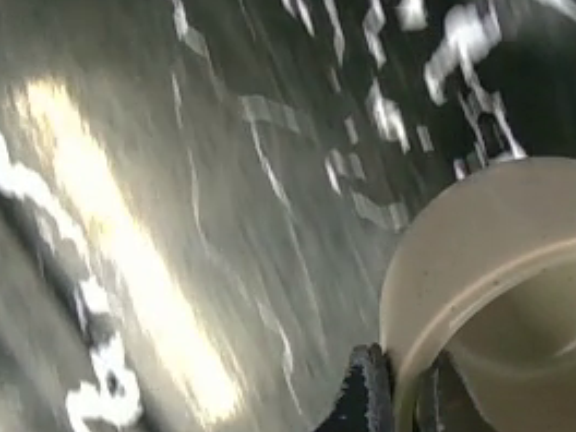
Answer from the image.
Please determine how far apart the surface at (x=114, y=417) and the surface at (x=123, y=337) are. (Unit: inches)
roughly 1.0in
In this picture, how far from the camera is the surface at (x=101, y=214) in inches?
Around 8.7in.
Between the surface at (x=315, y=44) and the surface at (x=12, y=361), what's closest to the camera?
The surface at (x=315, y=44) is closest.
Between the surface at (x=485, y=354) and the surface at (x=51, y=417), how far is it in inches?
Just about 5.0in.
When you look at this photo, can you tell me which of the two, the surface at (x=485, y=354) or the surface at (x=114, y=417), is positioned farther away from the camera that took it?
It's the surface at (x=114, y=417).
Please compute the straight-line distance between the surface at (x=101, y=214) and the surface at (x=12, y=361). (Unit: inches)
My estimate is 2.0in.
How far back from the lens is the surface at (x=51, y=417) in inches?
About 9.6in.
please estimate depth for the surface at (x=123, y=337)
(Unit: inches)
It's about 9.2in away.
